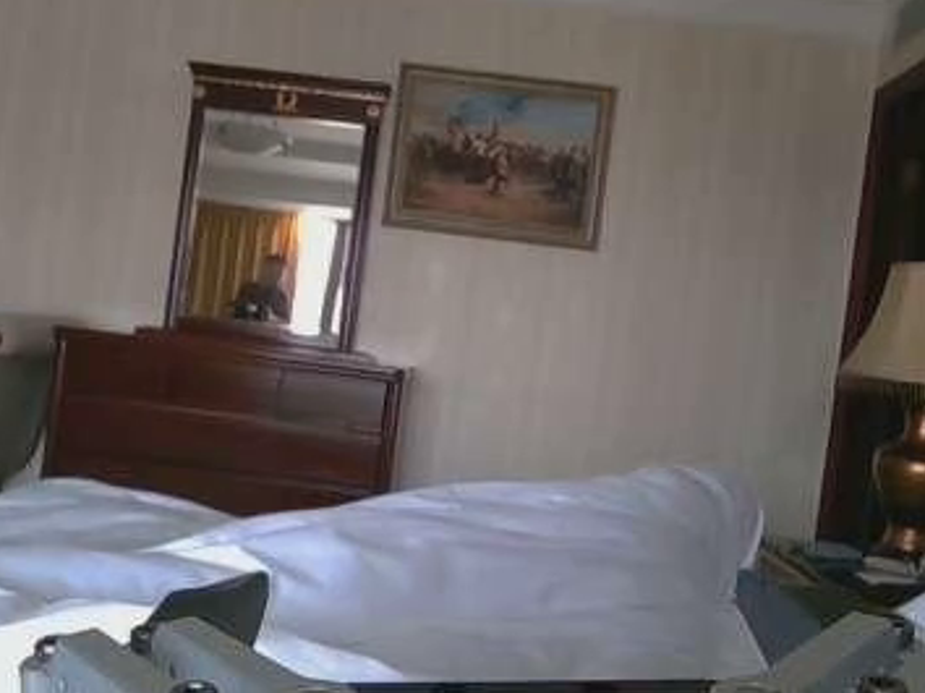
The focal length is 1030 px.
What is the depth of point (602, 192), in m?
3.672
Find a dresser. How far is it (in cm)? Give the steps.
Position in the image: (231, 422)
Opposite edges: (49, 399), (396, 445)
Apparent size = sqrt((396 - 49)^2 + (445 - 399)^2) = 350 px
Physical size: about 111.7 cm
Distance from the camera = focal length * physical size / apparent size = 1030 * 111.7 / 350 = 328.7 cm
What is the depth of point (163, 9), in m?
3.712
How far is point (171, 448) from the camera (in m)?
3.265
